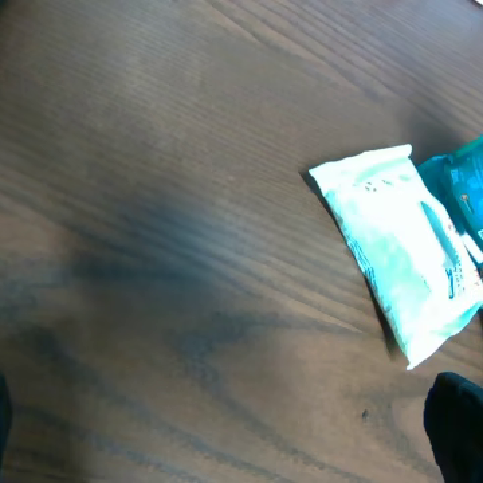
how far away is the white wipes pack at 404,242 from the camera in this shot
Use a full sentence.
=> From the viewpoint of this photo, the white wipes pack at 404,242 is 9.3 in away.
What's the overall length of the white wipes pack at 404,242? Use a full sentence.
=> Lengthwise, the white wipes pack at 404,242 comes in at around 4.5 in.
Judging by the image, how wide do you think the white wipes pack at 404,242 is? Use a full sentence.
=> To grasp the white wipes pack at 404,242, the gripper must open about 2.2 in.
